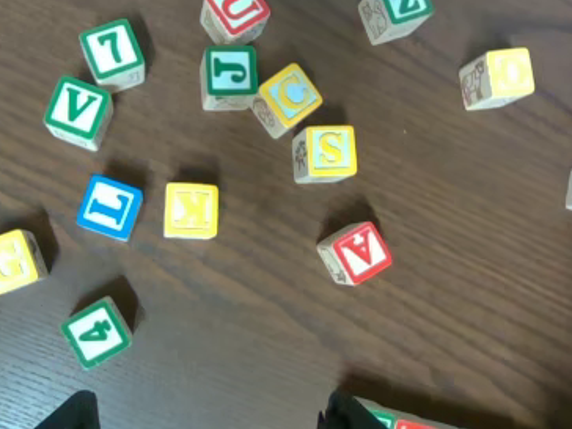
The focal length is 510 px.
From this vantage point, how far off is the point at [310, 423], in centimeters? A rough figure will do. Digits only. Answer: 33
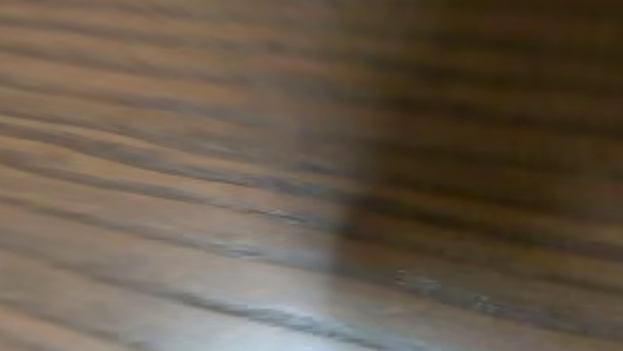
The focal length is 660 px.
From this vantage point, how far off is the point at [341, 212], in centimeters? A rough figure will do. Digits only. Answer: 12
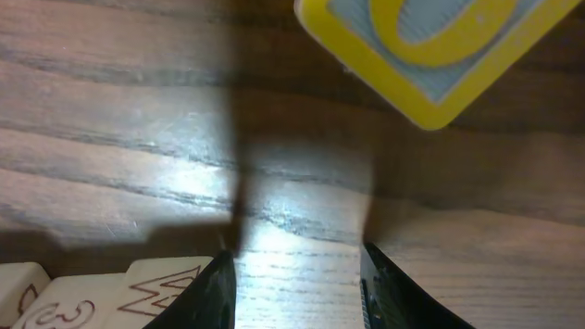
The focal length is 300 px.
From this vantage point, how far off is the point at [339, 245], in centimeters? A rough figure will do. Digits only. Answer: 10
